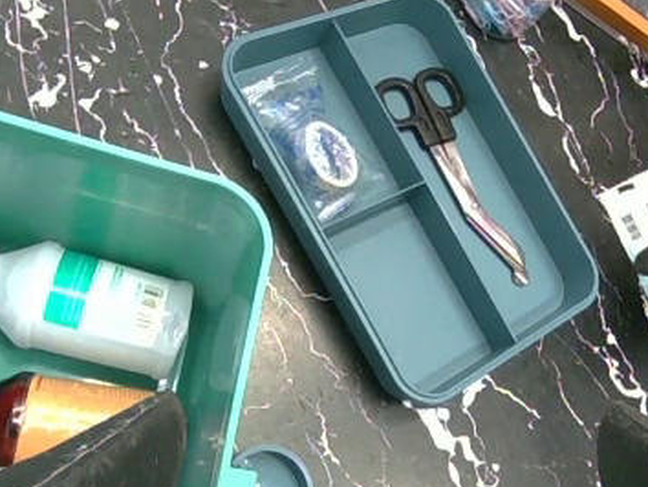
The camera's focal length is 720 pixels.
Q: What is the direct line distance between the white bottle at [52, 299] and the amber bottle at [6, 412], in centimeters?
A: 4.7 centimeters
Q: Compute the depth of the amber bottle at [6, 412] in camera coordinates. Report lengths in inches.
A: 10.8 inches
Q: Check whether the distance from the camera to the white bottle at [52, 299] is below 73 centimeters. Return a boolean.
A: true
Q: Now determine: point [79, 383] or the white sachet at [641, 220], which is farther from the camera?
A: the white sachet at [641, 220]
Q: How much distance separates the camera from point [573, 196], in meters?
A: 0.467 meters
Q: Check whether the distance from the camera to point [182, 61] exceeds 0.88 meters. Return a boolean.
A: false
